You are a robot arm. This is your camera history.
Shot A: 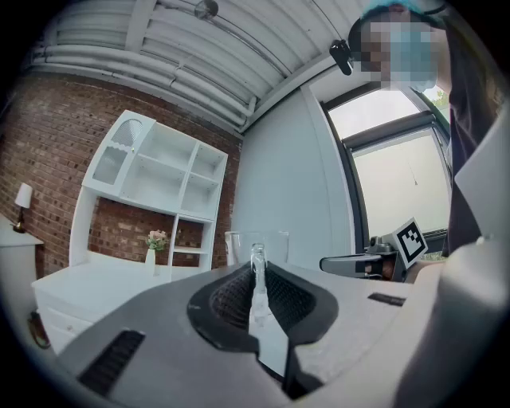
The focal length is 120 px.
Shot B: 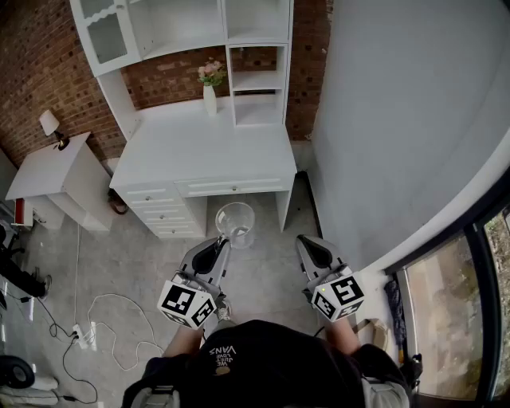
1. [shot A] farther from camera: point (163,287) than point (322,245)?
no
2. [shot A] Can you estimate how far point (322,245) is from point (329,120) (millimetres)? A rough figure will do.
~1148 mm
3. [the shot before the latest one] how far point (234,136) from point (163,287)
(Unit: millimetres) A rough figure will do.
~1980 mm
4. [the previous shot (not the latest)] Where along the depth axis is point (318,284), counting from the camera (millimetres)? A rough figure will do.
~63 mm
